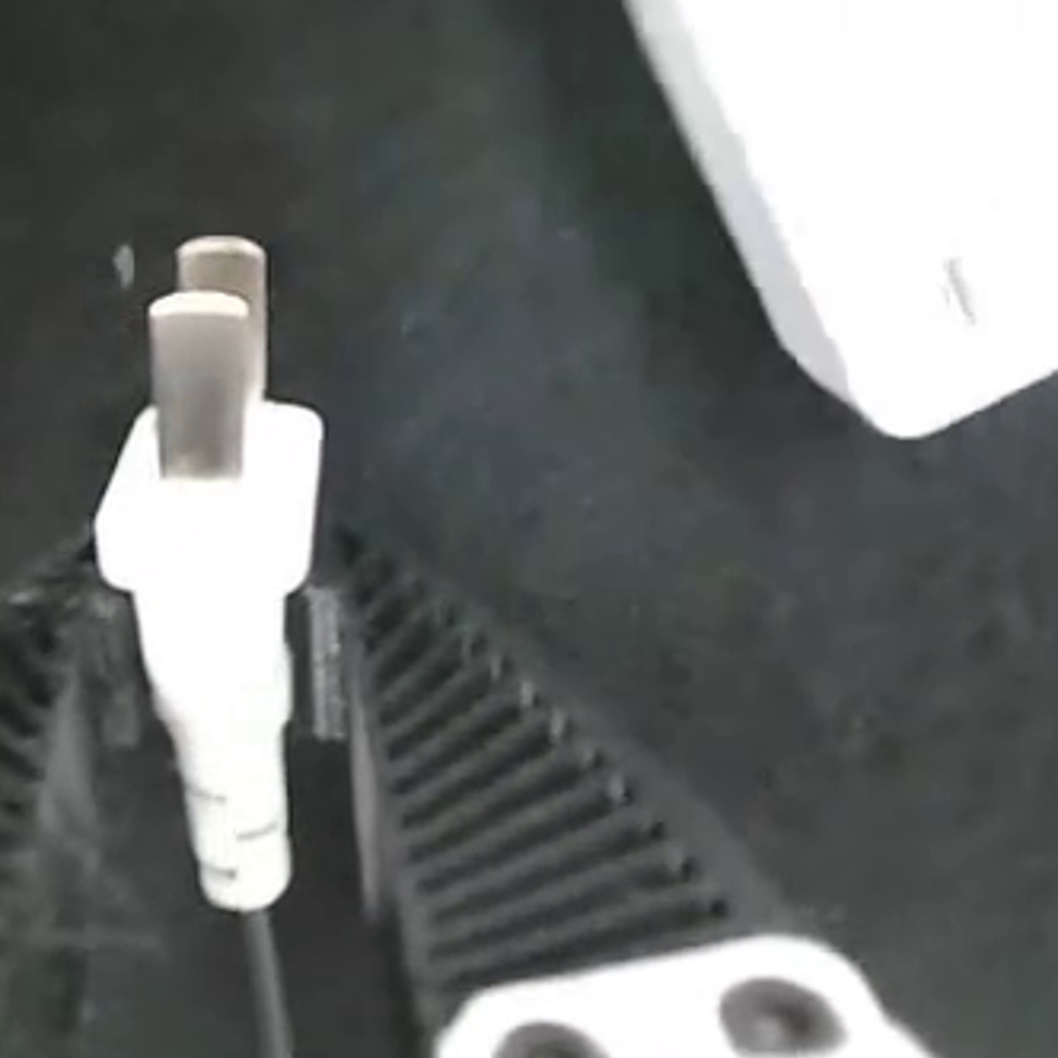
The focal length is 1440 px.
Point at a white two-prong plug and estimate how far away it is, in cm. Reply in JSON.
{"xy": [205, 517], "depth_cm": 10.6}
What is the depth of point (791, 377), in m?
0.12
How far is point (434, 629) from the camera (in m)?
0.11
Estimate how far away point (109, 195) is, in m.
0.11
